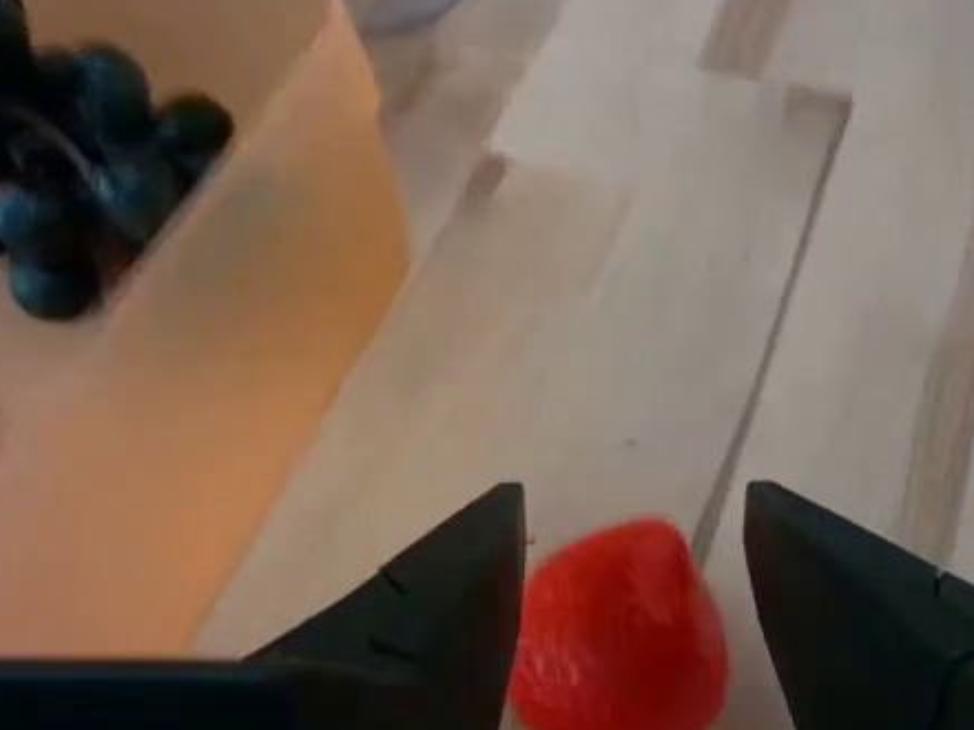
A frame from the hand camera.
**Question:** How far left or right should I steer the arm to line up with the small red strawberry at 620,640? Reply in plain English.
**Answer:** The lateral move that lines the hand up with the small red strawberry at 620,640 is 0.3 centimeters left.

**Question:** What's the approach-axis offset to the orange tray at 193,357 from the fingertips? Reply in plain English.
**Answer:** Moving straight along its axis, the tool tip reaches the level of the orange tray at 193,357 after 1.3 centimeters.

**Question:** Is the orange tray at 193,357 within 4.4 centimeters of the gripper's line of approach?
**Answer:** No.

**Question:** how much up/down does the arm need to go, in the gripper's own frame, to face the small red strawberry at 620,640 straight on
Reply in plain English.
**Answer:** Relative to where the jaws point in the wrist view, the small red strawberry at 620,640 is 1.7 centimeters down.

